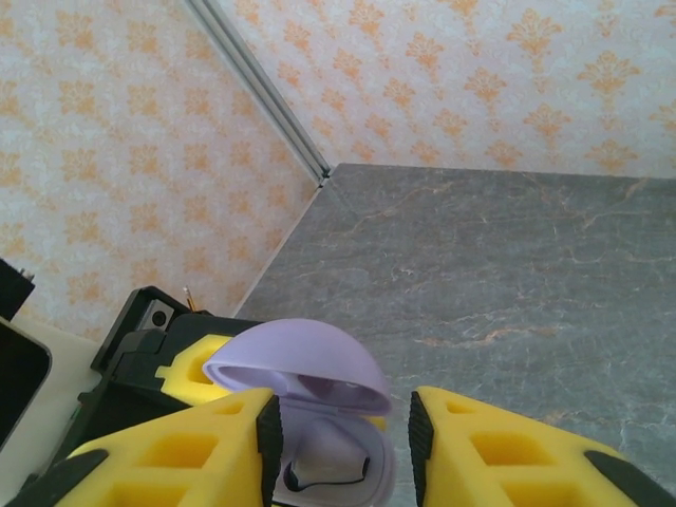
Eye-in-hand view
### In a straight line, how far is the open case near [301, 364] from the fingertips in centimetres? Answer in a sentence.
I estimate 1.4 cm.

